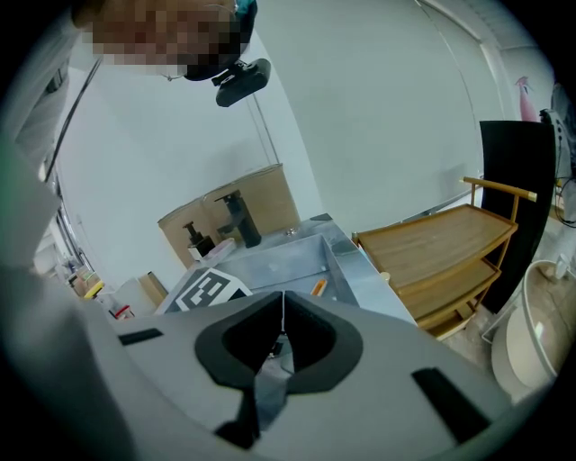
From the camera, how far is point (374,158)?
58.3 centimetres from the camera.
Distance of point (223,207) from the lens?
It's roughly 45.4 centimetres from the lens.
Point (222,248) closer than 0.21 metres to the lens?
No.
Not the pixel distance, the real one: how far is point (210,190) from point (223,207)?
Approximately 8.7 centimetres.
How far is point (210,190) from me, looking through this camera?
Roughly 45.2 centimetres from the viewpoint.
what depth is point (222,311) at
I'd estimate 6.8 centimetres.
